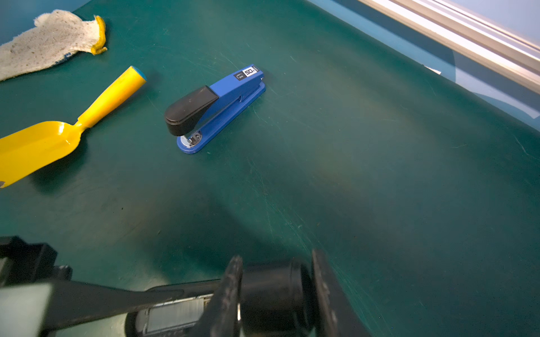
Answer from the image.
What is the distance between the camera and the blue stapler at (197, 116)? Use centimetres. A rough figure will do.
22 cm

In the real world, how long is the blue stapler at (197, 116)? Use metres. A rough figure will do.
0.14 m

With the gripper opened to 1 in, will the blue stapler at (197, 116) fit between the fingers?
nope

